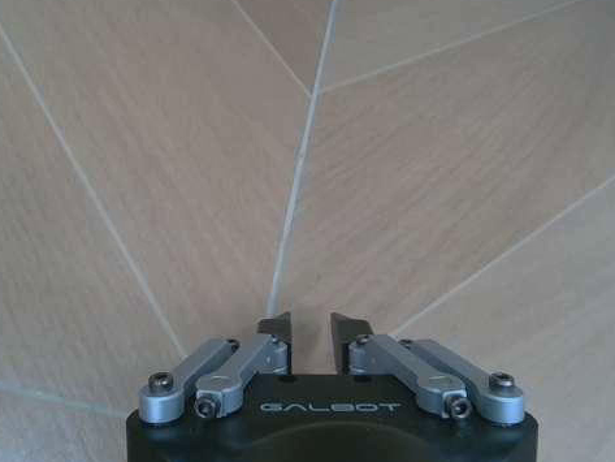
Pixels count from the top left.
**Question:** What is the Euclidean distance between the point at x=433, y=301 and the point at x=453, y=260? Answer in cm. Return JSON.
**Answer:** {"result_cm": 2.9}

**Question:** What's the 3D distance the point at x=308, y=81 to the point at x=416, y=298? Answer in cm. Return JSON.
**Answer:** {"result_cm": 15.0}

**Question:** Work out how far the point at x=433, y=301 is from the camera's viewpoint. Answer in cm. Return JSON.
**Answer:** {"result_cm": 26.5}

